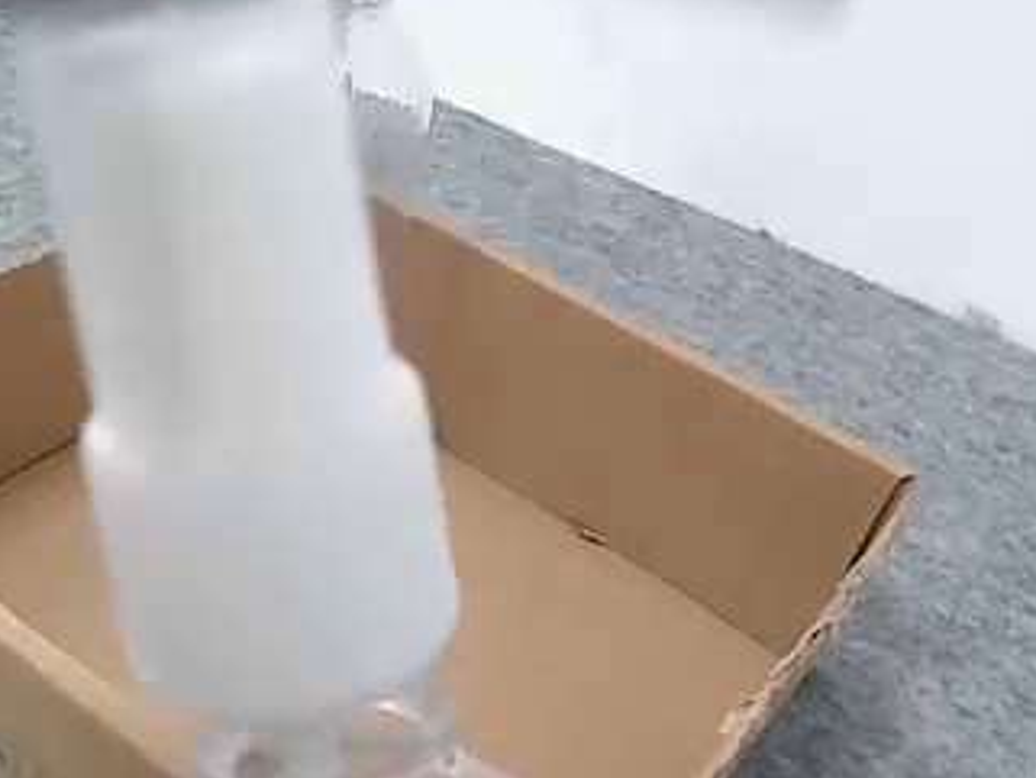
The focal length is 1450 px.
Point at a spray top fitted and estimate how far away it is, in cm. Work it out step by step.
Pixel: (256, 447)
Endpoints: (89, 378), (384, 326)
Span in pixels = sqrt((384 - 89)^2 + (378 - 326)^2) = 300 px
Real span: about 1.8 cm
Distance from the camera = focal length * real span / span in pixels = 1450 * 1.8 / 300 = 8.7 cm
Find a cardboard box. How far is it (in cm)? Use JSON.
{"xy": [666, 531], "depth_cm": 31.4}
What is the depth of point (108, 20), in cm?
7.9
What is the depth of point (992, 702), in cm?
32.2
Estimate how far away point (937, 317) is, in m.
0.448
